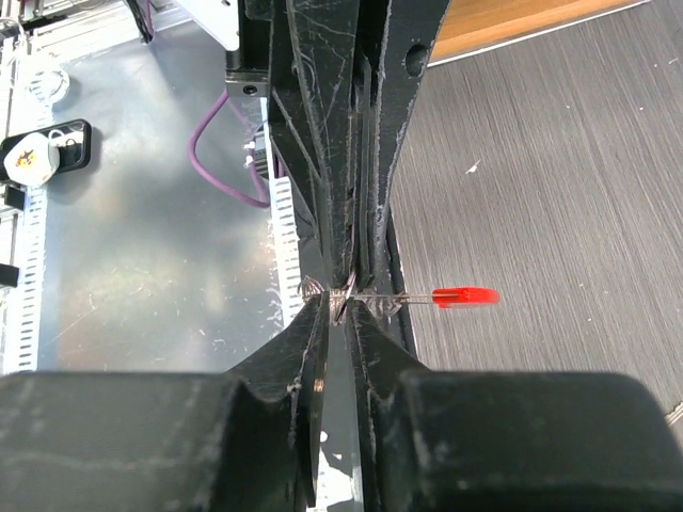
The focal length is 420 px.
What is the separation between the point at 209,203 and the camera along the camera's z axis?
0.531 meters

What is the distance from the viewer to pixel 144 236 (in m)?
0.539

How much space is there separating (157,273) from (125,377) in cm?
53.2

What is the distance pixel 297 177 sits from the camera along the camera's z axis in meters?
0.175

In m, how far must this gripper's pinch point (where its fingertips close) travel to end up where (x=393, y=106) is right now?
0.070

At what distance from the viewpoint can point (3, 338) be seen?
54.4 centimetres

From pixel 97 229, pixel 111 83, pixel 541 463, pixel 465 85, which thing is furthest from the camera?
pixel 111 83

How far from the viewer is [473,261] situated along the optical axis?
444mm

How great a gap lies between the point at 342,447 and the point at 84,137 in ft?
1.784

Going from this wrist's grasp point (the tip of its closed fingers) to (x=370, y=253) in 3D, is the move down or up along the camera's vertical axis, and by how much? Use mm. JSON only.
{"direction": "up", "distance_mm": 19}

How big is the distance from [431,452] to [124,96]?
708 mm

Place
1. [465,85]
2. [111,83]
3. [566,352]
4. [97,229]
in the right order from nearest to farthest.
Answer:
1. [566,352]
2. [465,85]
3. [97,229]
4. [111,83]

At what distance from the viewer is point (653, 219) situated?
41.5 cm

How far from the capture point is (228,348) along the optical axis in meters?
0.476

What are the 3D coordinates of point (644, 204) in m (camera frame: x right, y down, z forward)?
(0.306, -0.052, 0.421)

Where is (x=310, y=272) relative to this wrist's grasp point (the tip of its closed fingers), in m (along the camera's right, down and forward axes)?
(-0.035, 0.001, 0.327)

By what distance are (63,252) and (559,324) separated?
2.022 feet

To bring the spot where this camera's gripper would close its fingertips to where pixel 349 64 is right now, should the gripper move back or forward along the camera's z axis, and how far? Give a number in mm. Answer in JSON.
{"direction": "back", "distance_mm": 28}

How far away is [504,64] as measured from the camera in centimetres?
49.3

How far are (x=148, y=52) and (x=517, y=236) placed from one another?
58.5 cm

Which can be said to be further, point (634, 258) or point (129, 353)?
point (129, 353)

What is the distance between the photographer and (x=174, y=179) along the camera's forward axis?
552 millimetres

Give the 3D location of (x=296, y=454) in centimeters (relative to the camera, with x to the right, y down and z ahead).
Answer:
(-0.9, 3.8, 7.9)

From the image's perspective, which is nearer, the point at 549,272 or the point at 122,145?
the point at 549,272

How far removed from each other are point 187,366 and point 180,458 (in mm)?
491

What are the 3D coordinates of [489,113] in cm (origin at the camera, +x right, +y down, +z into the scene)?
(16.9, -16.5, 48.2)

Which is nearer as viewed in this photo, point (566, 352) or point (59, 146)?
point (566, 352)
